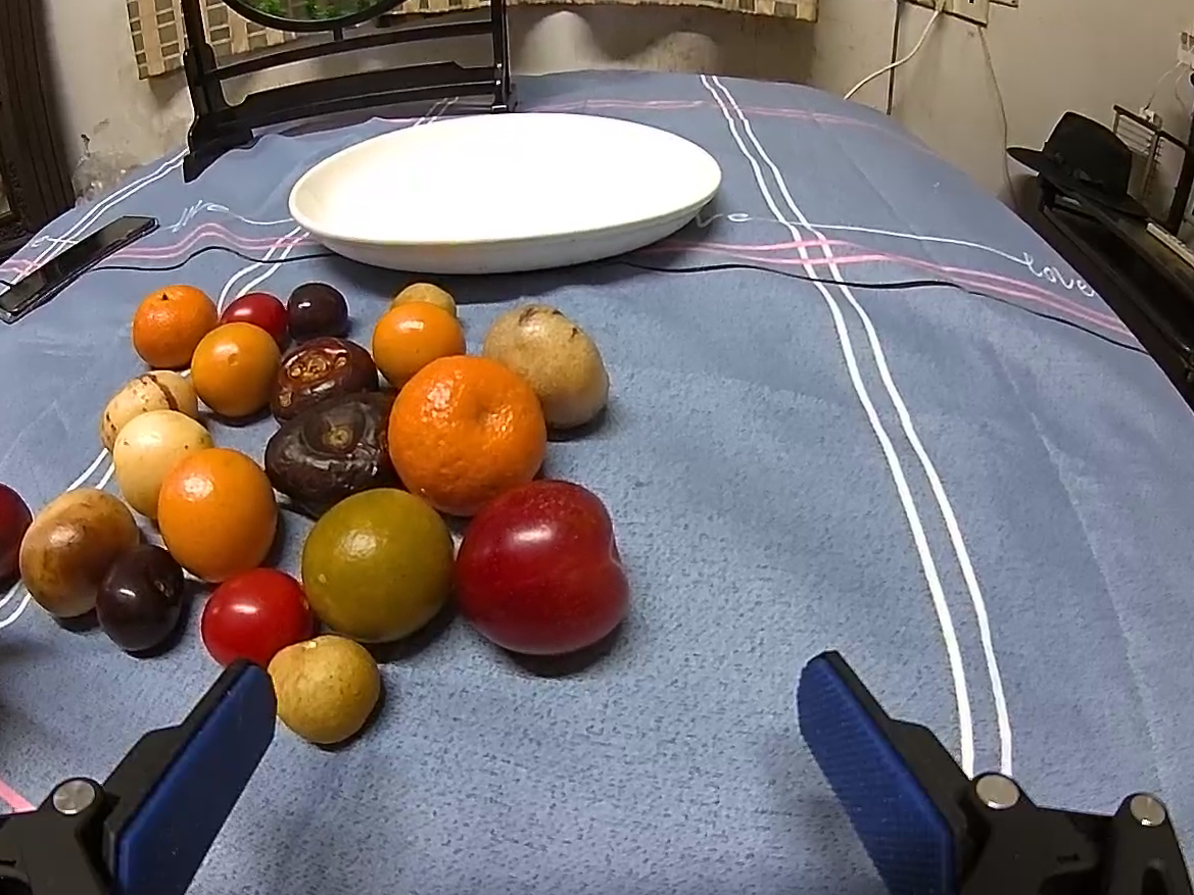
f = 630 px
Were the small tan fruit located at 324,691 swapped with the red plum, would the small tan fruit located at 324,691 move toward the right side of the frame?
Yes
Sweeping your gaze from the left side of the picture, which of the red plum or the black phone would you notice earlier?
The black phone
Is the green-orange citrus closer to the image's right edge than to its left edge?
No
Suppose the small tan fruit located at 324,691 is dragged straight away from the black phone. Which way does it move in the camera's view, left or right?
Right
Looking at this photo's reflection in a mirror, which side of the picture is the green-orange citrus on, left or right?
Right
